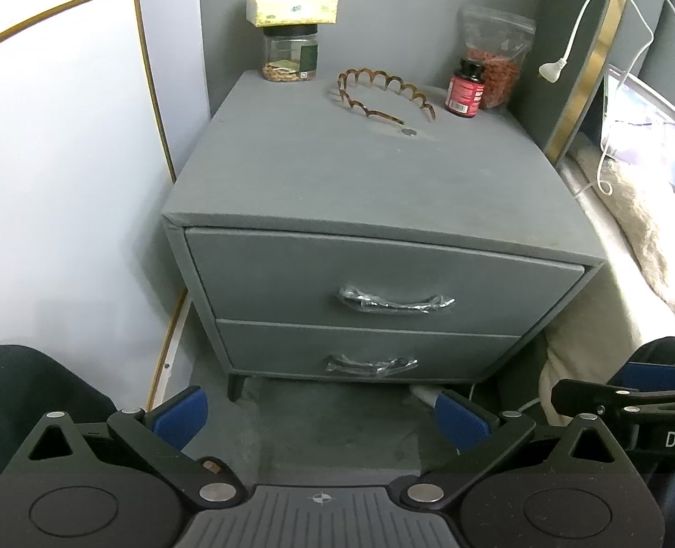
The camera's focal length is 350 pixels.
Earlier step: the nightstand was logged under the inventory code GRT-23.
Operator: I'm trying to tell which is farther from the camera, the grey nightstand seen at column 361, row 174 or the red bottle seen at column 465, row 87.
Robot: That's the red bottle.
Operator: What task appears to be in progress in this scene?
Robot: The gripper appears to be approaching a grey nightstand, possibly to handle an item on it or open a drawer, although the exact task is not clear.
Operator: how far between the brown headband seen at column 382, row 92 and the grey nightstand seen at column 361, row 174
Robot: Approximately 27.3 centimetres.
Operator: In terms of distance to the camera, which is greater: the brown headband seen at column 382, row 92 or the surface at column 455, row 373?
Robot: the surface at column 455, row 373
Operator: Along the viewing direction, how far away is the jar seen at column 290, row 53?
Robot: 52.5 centimetres from the camera.
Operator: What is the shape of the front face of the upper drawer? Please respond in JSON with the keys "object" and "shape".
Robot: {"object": "upper drawer front", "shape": "rectangular"}
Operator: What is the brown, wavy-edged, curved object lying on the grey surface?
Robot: A headband
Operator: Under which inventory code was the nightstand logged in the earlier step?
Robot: The nightstand was logged under the inventory code GRT-23.
